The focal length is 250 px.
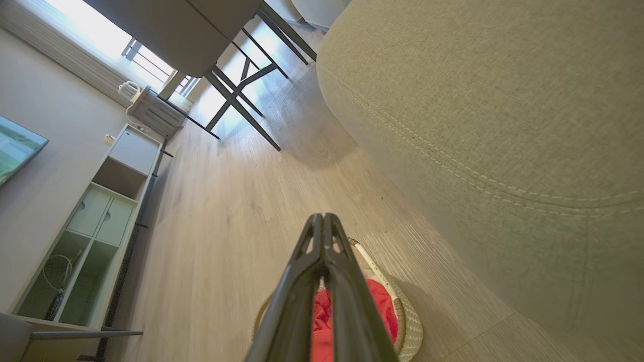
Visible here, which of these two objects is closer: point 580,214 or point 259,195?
point 580,214

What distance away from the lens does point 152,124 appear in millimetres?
2944

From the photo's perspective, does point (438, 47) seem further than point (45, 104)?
No

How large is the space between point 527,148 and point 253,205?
3.232 feet

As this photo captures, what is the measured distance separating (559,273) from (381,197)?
46.6cm

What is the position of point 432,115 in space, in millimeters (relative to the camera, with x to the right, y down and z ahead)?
(95, -53, 210)

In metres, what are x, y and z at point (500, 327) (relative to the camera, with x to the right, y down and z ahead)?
(0.267, 0.221, 0.355)

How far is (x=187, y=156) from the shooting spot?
7.234 ft

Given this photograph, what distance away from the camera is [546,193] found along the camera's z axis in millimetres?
140

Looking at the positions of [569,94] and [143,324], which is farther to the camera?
[143,324]

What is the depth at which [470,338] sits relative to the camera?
373mm

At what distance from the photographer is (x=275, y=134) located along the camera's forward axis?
1225 millimetres

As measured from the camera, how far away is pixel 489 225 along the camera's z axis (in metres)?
0.18

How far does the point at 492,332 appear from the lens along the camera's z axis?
35.8 cm

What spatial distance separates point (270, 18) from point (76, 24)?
337.0 cm

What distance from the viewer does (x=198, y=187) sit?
5.257 ft

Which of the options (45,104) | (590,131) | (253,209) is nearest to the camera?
(590,131)

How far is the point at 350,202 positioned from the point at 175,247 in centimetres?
119.0

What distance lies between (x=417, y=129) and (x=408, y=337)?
0.27 meters

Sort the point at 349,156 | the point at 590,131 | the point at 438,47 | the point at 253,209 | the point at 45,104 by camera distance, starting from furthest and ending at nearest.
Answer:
1. the point at 45,104
2. the point at 253,209
3. the point at 349,156
4. the point at 438,47
5. the point at 590,131

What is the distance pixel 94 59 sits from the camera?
270.9 cm

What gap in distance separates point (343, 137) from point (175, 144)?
8.907ft

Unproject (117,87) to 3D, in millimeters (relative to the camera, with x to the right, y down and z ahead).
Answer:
(-2466, -1098, 2920)
